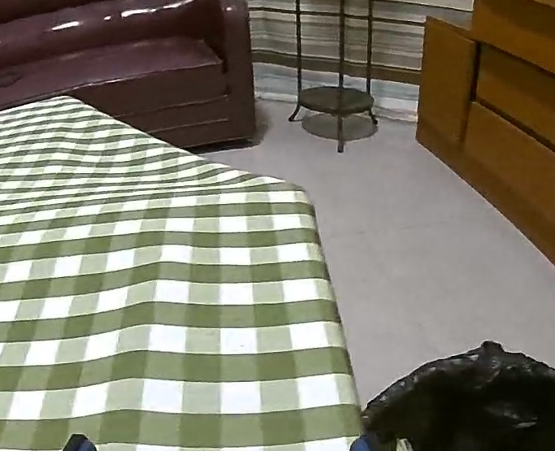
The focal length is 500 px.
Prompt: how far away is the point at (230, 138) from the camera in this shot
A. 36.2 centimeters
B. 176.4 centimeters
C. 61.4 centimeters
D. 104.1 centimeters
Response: B

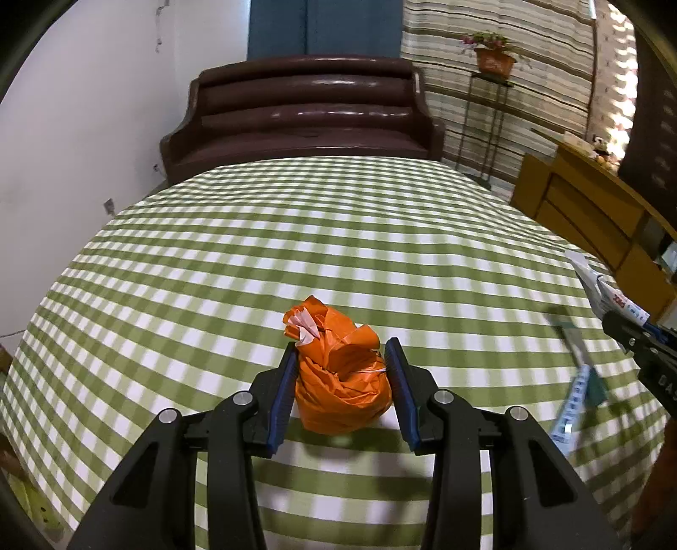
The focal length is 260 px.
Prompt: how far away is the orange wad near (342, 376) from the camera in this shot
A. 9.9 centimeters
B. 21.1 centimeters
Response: A

